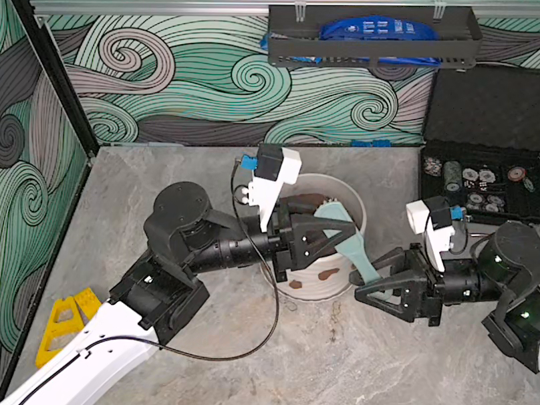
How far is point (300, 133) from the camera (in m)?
1.249
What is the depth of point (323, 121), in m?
1.219
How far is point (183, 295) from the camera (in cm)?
51.4
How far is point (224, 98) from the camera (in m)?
1.173
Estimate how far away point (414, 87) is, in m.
1.159
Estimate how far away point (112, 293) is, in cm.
51.1
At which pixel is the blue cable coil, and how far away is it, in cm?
(361, 27), 94.3 cm
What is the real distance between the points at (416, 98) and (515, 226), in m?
0.665
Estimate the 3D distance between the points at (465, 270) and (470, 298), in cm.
4.0
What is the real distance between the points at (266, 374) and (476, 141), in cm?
72.1
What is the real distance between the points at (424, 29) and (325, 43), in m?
0.203
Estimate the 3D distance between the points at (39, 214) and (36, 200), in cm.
3.1
